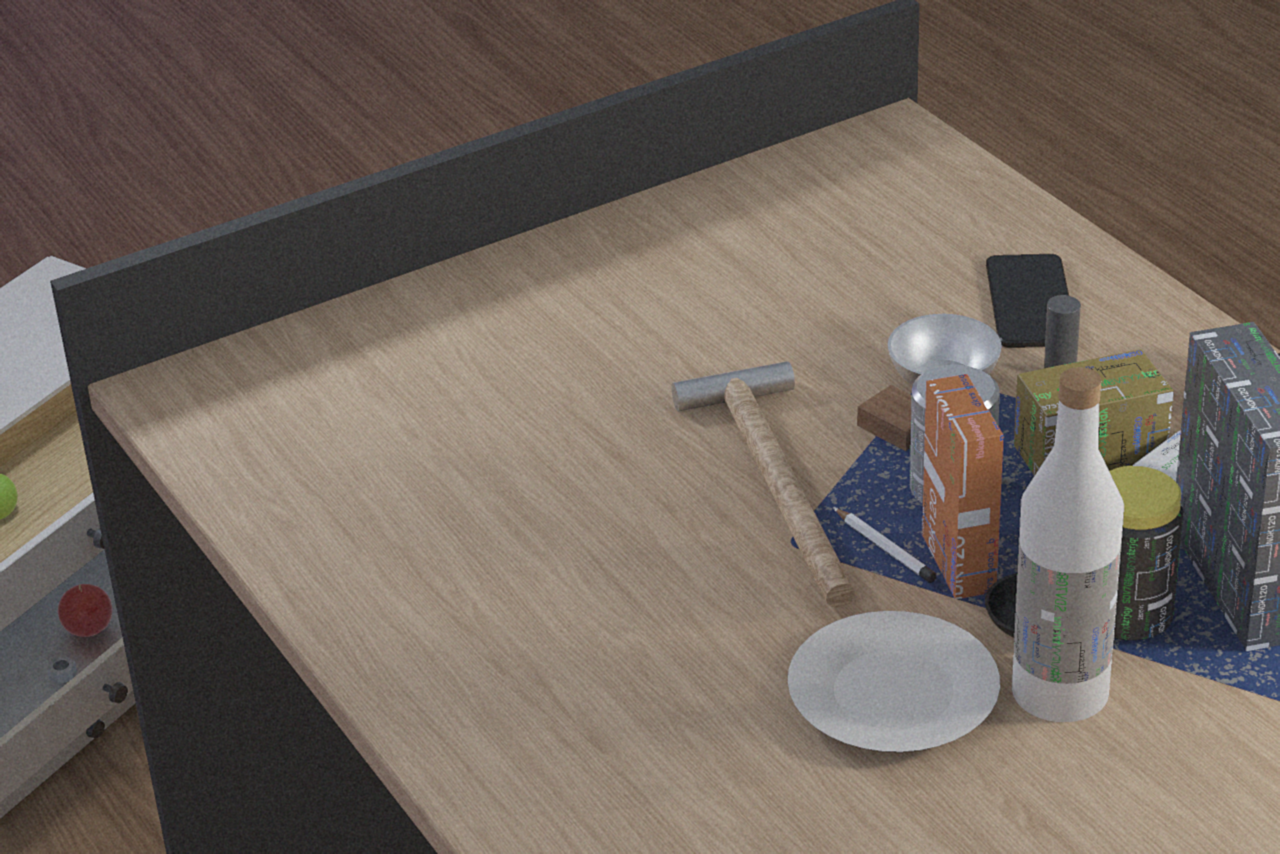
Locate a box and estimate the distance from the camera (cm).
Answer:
(961,485), 216.7 cm

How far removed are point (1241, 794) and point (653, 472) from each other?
61.6 cm

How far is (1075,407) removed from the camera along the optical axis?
1.96 m

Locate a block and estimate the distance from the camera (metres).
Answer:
[888, 416], 2.410 metres

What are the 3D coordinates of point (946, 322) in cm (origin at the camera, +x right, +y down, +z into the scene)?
(28.5, -9.7, 251.1)

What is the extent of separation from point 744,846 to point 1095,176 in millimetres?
2775

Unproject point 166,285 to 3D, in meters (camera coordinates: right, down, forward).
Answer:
(-0.444, -0.133, 2.537)

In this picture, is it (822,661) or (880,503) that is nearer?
(822,661)

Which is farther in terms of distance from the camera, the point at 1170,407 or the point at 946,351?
the point at 946,351

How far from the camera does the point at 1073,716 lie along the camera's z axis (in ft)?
6.92

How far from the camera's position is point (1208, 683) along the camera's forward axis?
2142 mm

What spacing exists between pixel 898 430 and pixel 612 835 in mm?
538

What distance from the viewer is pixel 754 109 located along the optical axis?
2814 millimetres

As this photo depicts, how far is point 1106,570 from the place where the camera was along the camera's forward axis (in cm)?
203.3

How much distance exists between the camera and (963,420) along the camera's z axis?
7.104ft

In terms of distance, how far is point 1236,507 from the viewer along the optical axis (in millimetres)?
2140

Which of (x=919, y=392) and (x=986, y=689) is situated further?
(x=919, y=392)

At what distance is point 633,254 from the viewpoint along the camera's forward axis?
2691 mm

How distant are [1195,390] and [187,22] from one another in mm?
3377
